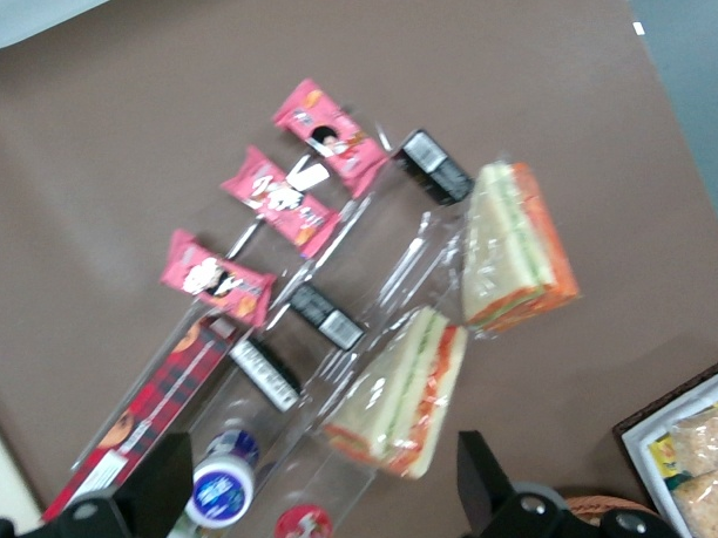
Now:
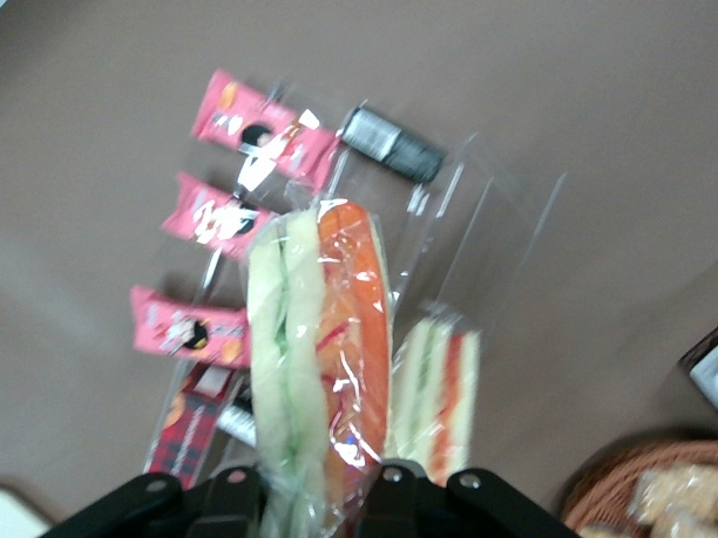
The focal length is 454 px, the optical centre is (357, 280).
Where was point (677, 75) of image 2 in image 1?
[649, 192]
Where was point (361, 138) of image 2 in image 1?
[416, 153]
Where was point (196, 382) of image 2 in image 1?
[211, 322]
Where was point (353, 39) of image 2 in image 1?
[414, 91]
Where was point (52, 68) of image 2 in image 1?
[166, 39]
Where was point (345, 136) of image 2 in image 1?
[405, 147]
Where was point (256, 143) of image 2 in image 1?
[322, 141]
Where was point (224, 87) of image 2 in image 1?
[310, 91]
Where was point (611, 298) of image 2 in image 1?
[569, 356]
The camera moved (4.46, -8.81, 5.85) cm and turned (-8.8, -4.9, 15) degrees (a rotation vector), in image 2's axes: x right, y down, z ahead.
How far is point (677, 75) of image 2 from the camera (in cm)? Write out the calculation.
Same point in image 1: (649, 192)
Lens distortion: small
Without the rotation = (649, 192) rotated by (8.8, 4.9, -15) degrees = (679, 21)
Shift in y = 21 - 75 = -54 px
Pixels from centre = 21 - 280 = -259 px
Depth = (focal length × move down - pixels from centre × move ahead) / shift = (454 × (-8.81) - (-259) × 5.85) / (-54) = (-3999.74 - (-1515.15)) / (-54) = -2484.59 / (-54) = 46.0 cm
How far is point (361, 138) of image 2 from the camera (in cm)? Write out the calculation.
Same point in image 1: (416, 153)
Lens distortion: small
Without the rotation = (416, 153) rotated by (8.8, 4.9, -15) degrees = (413, 55)
Shift in y = 55 - 138 = -83 px
Pixels from centre = 55 - 280 = -225 px
Depth = (focal length × move down - pixels from centre × move ahead) / shift = (454 × (-8.81) - (-225) × 5.85) / (-83) = (-3999.74 - (-1316.25)) / (-83) = -2683.49 / (-83) = 32.3 cm
